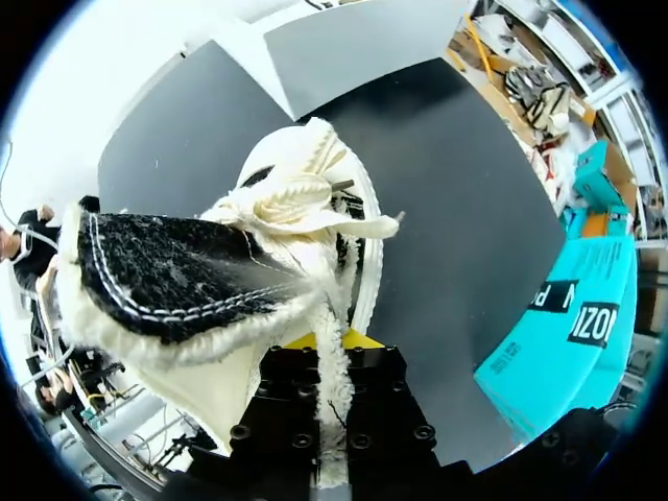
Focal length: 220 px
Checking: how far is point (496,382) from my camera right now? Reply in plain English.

I'd say 17.6 centimetres.

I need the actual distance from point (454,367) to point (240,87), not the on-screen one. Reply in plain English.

It comes to 50.1 centimetres.

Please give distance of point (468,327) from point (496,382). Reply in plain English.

The distance is about 8.7 centimetres.

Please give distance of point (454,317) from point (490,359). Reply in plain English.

That's roughly 9.7 centimetres.

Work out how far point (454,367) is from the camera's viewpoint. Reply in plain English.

Depth: 22.6 centimetres.

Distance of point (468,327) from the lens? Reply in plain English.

Estimated at 22.7 centimetres.

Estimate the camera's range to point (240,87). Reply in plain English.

I'd estimate 24.7 centimetres.

